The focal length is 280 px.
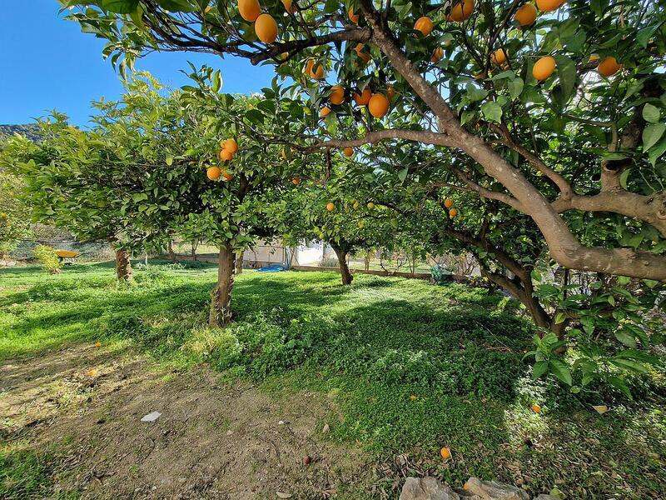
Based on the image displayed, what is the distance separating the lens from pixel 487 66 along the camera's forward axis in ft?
3.53

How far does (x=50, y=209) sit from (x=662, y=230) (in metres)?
4.36

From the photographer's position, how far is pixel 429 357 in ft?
10.8

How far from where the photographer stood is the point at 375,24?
97cm

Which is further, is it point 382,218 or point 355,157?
point 382,218

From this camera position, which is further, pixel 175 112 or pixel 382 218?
pixel 382 218

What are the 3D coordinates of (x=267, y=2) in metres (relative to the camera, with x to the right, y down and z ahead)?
(-0.22, -0.84, 0.94)

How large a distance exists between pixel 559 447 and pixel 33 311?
8.10m

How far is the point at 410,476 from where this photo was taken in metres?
1.71

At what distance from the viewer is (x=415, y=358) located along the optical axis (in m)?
3.20

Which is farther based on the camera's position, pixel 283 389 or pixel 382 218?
pixel 382 218

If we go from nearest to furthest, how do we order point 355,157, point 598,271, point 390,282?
point 598,271 < point 355,157 < point 390,282

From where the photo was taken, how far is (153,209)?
9.32 feet

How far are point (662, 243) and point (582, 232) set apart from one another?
162 cm

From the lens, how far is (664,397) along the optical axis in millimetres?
2609

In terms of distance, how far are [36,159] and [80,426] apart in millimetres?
2684

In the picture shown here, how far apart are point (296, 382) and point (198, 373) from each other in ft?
3.75

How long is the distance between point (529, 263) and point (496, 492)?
273cm

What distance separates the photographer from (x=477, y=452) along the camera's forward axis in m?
1.88

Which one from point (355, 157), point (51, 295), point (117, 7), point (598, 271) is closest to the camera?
point (117, 7)

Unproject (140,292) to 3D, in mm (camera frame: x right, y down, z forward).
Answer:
(-4901, 1090, 7020)

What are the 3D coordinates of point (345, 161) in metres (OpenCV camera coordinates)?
(0.11, -0.77, 2.40)

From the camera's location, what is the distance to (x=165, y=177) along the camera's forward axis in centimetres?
313
